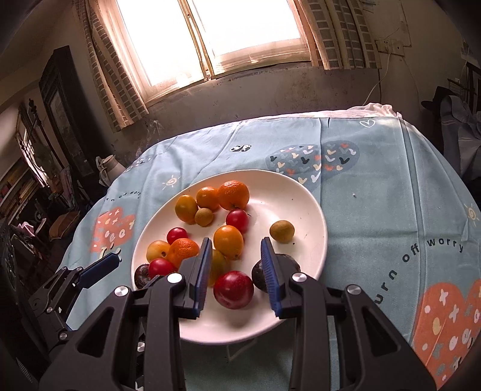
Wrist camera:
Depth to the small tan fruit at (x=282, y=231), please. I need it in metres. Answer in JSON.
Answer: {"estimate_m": 0.201}
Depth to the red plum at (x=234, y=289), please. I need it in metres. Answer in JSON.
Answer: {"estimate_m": 0.149}
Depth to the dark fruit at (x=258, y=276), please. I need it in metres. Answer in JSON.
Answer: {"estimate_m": 0.165}
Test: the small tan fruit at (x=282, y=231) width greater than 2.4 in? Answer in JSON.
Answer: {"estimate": false}
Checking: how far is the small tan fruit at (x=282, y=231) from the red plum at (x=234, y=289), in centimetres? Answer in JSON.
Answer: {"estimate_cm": 8.6}
